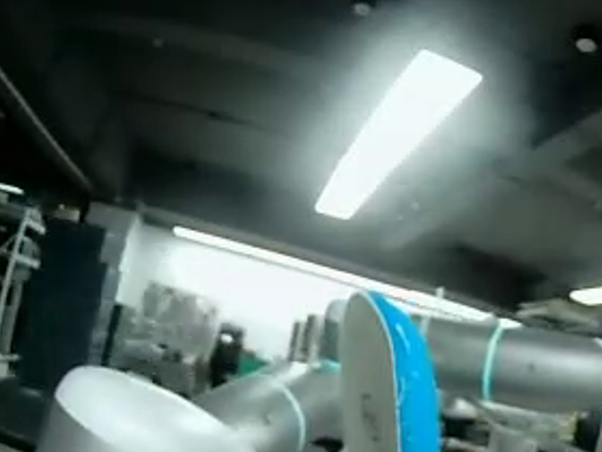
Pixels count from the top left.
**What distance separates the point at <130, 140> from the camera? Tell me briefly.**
Estimated at 447 cm.

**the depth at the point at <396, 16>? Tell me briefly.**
Depth: 224 cm.

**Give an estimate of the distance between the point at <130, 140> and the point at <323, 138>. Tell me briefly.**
~219 cm

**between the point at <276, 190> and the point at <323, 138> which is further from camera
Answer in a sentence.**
The point at <276, 190> is further away.

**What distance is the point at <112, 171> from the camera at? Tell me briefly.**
468 cm or so.

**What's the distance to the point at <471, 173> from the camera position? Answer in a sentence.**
The point at <471, 173> sits about 315 cm away.

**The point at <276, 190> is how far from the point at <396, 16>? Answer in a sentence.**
That's roughly 259 cm.

